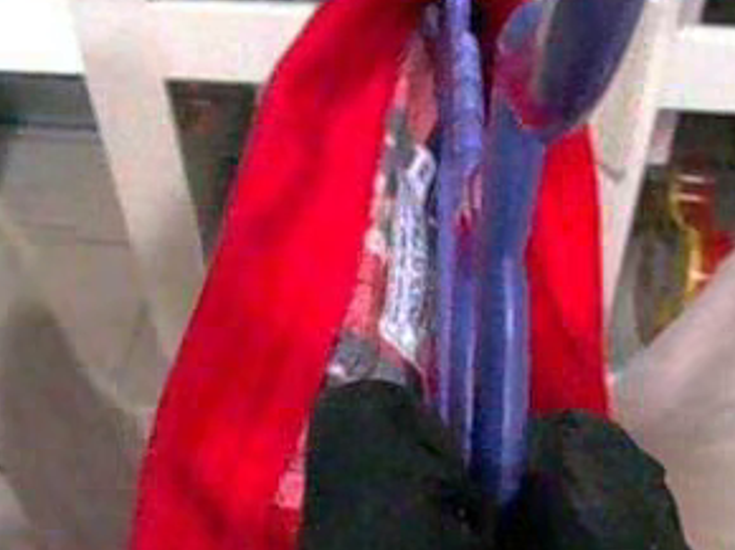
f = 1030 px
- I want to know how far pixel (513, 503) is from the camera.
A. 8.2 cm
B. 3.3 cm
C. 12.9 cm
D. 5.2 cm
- A
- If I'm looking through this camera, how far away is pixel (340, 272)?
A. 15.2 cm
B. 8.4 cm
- A
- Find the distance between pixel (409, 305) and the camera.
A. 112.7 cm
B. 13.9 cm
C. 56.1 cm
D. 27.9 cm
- B
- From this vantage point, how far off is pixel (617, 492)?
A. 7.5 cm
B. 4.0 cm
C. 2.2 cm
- A
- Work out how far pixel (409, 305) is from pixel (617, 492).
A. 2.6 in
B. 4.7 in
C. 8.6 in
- A
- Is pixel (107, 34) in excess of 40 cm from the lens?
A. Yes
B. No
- A
